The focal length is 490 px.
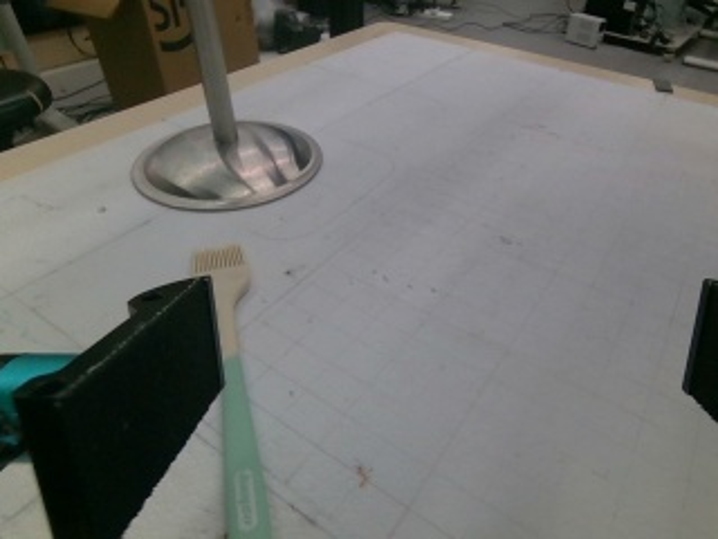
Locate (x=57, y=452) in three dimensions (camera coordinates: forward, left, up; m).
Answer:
(0.057, 0.034, -0.020)

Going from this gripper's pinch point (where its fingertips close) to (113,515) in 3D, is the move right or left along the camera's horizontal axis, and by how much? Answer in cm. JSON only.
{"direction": "left", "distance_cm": 5.1}

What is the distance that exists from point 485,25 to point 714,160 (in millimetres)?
2705

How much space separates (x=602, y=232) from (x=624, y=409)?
0.501ft

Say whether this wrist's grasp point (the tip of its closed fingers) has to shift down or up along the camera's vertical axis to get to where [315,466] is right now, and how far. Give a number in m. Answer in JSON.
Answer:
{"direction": "down", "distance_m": 0.076}

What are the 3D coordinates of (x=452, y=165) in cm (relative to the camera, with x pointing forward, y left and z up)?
(41.1, -8.0, 8.9)

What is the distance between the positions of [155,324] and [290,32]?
7.855 ft

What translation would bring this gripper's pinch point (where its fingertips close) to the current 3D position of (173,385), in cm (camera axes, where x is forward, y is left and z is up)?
(-3.4, 4.9, -1.0)

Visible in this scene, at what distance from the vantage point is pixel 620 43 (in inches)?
96.82

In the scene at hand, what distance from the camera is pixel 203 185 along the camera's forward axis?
377mm

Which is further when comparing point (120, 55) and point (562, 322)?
point (120, 55)

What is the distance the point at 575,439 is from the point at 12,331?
0.289 meters

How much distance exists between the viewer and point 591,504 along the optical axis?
19.1 centimetres

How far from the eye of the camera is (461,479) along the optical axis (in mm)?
202

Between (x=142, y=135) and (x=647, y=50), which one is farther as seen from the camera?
(x=647, y=50)

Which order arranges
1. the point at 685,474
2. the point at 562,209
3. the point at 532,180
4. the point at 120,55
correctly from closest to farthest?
the point at 685,474 → the point at 562,209 → the point at 532,180 → the point at 120,55

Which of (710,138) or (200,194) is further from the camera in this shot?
(710,138)

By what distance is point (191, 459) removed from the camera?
0.213m

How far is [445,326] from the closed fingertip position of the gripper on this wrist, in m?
0.161

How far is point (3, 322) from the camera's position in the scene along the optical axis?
0.276 m

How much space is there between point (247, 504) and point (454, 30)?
9.515ft

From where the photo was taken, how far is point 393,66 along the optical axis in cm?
60.4

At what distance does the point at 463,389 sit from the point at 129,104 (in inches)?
70.21

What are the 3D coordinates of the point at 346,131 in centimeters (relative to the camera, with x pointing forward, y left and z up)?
(45.8, 1.1, 12.9)

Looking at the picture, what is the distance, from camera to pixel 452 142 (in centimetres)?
44.2

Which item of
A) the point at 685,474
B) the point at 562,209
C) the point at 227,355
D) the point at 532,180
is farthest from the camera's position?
the point at 532,180

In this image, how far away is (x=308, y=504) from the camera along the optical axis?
19.6 centimetres
